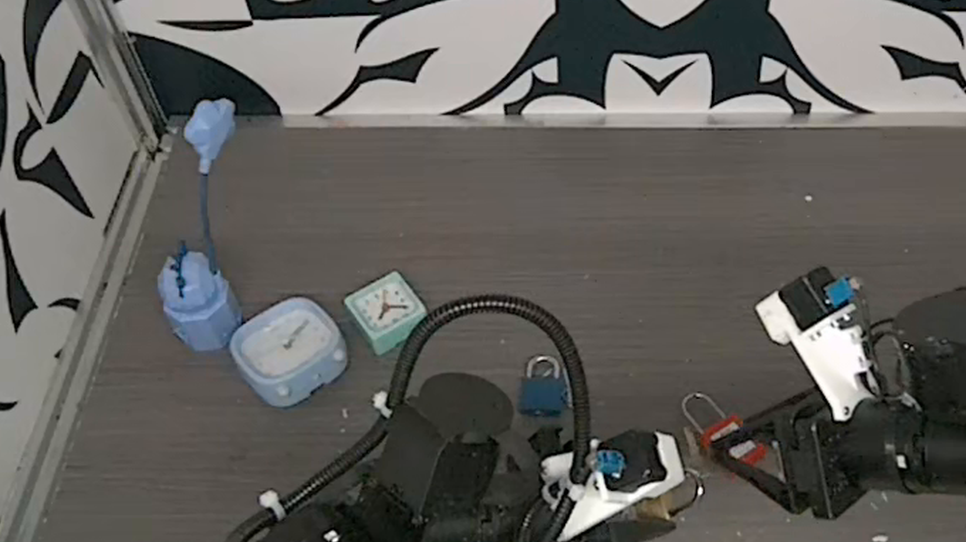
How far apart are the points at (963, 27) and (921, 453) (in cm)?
70.8
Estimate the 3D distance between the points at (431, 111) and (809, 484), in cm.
76.4
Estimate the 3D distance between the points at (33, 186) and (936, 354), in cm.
89.7
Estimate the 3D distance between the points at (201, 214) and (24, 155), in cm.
22.9
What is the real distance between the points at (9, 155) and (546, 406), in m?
0.556
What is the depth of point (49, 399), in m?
1.067
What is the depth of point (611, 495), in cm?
64.3
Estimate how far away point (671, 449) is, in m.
0.667
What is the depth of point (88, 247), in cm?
117.7
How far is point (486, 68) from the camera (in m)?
1.232
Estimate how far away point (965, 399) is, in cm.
59.4
